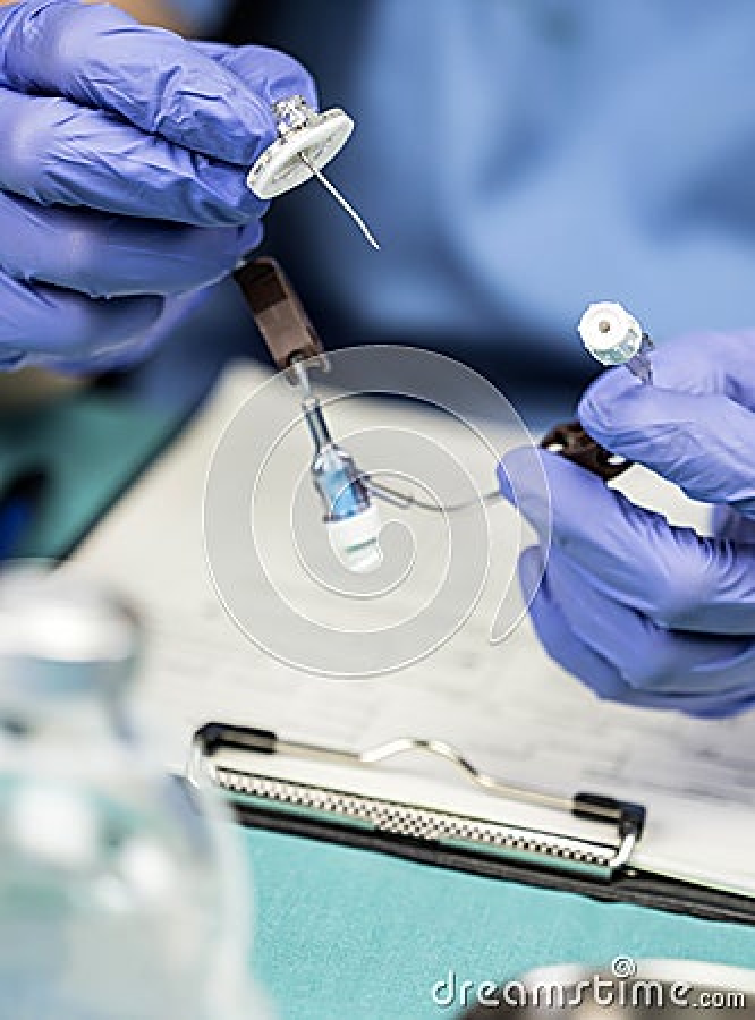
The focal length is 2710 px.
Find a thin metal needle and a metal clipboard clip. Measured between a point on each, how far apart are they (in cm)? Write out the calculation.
Thin metal needle: at (341, 200), depth ≈ 65.2 cm
Metal clipboard clip: at (416, 819), depth ≈ 67.1 cm
Gap across the image ≈ 15.2 cm
Depth gap = 67.1 - 65.2 = 1.9 cm
Straight-line distance = sqrt(gap across the image^2 + depth gap^2) = sqrt(15.2^2 + 1.9^2) = 15.3 cm
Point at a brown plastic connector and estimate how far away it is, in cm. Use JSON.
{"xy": [277, 313], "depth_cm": 67.3}
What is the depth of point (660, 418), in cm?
64.3
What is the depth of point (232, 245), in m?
0.71
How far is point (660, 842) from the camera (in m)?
0.67
